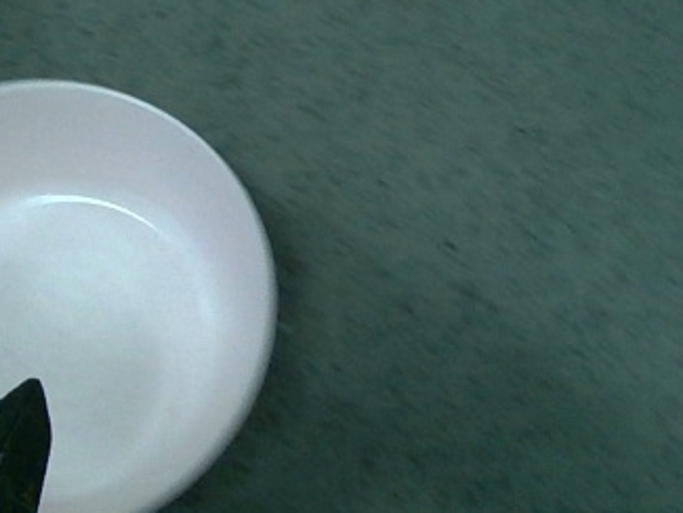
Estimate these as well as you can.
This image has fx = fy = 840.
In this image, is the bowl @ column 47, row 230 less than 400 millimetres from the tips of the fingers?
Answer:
yep
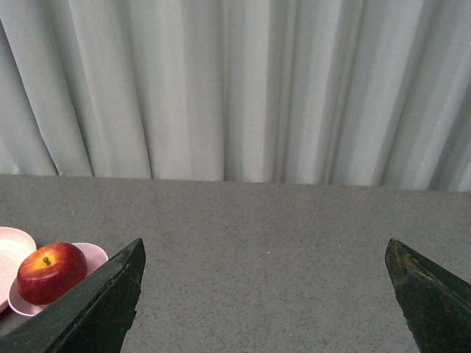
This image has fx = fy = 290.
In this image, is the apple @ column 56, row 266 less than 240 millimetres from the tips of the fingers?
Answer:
nope
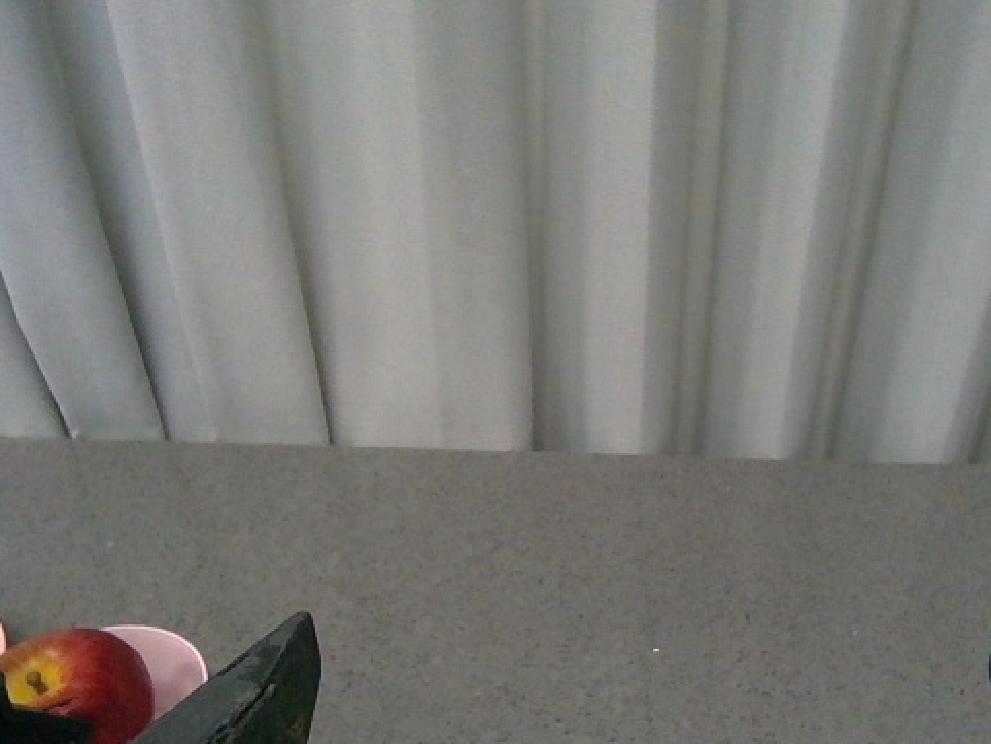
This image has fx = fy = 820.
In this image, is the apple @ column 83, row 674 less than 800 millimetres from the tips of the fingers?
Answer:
yep
